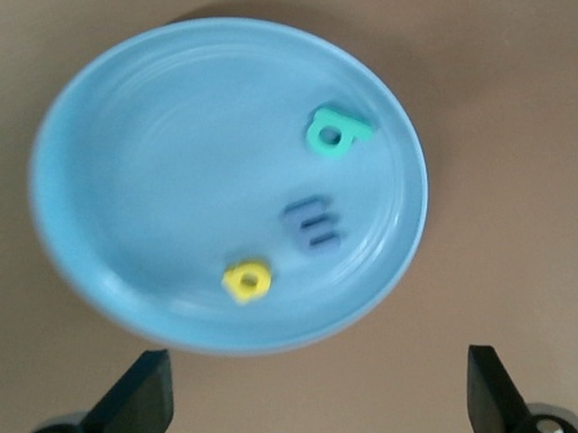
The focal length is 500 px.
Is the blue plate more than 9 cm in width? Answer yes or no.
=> yes
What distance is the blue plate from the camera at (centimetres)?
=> 26.4 cm
